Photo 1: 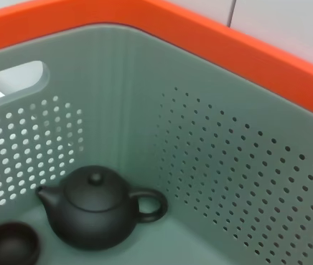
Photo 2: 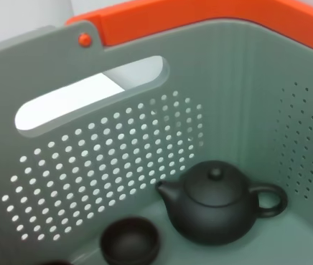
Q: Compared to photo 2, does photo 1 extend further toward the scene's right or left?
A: Right
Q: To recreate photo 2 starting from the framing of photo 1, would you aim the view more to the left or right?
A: Left
